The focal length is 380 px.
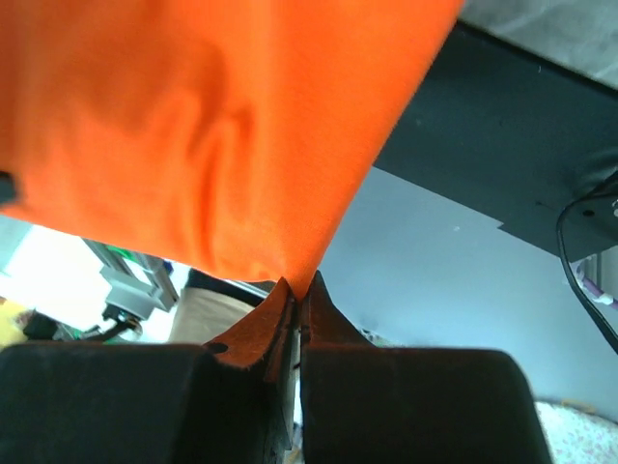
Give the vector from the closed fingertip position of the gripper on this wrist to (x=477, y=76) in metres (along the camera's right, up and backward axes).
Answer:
(0.092, 0.101, -0.053)

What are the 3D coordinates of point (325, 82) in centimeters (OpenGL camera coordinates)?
(0.3, 4.8, -12.2)

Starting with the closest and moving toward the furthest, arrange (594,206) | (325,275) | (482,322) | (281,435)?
(281,435)
(594,206)
(482,322)
(325,275)

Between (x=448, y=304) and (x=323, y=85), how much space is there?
1.249ft

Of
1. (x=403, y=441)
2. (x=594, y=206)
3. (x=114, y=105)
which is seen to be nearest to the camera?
(x=403, y=441)

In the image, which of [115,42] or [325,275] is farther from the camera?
[325,275]

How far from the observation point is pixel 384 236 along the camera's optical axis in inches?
14.54

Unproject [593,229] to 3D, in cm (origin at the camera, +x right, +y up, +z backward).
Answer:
(19.0, 0.0, -25.7)

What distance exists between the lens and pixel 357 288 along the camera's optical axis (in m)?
0.500

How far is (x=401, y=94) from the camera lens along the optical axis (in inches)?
4.80

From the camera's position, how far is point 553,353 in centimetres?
45.3

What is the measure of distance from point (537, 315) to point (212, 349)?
0.410 meters

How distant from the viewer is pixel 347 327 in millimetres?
89

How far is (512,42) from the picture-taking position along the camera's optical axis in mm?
183

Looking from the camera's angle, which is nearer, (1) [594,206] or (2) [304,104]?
(2) [304,104]

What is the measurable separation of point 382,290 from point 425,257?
0.117m

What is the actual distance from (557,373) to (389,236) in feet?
1.117

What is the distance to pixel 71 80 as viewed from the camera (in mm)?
143

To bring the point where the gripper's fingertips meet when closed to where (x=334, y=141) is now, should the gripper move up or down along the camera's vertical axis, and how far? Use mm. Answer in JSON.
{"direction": "up", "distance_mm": 47}

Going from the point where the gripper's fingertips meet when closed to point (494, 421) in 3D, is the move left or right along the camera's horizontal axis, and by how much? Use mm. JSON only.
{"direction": "right", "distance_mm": 19}

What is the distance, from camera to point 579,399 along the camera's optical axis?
55.2 cm

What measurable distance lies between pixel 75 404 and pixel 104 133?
143 mm

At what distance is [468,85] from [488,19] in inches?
1.39

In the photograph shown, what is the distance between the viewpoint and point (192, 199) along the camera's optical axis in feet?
0.488

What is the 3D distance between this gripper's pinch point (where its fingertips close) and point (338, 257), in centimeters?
29.6

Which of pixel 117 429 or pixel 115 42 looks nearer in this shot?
pixel 117 429

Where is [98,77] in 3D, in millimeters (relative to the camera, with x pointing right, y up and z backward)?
(-83, 58, -144)
